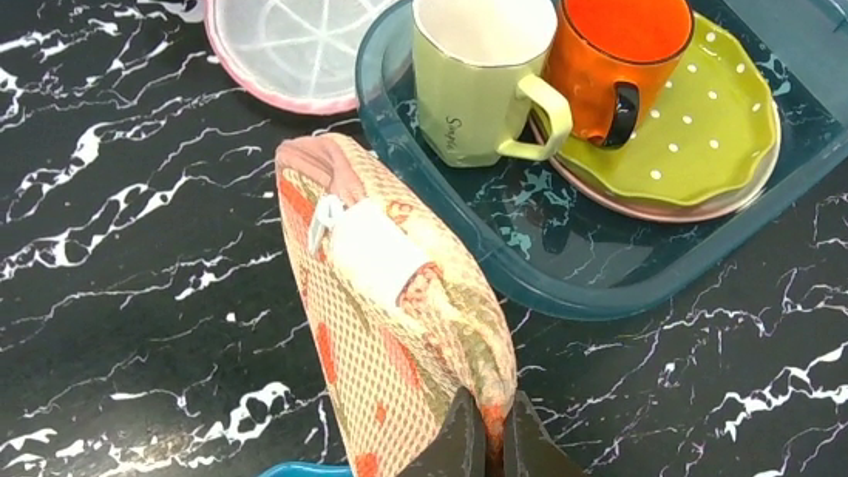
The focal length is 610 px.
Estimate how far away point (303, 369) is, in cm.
37.2
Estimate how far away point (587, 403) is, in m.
0.395
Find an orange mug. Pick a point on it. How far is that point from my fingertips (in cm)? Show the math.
Where the fingertips would meet: pixel (493, 402), depth: about 14.9 cm
Orange mug: pixel (626, 19), depth: about 38.5 cm
Forward = object depth - fingertip depth = 38.5 - 14.9 = 23.6 cm
Right of the fingertips: about 8.2 cm
Down from the fingertips: about -21.4 cm
Straight-line distance = sqrt(forward^2 + right^2 + down^2) = sqrt(23.6^2 + 8.2^2 + (-21.4)^2) = 32.9 cm
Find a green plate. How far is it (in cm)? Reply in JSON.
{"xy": [698, 145], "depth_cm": 45.7}
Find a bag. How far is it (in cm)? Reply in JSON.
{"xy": [407, 320], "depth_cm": 13.6}
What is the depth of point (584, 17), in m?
0.376
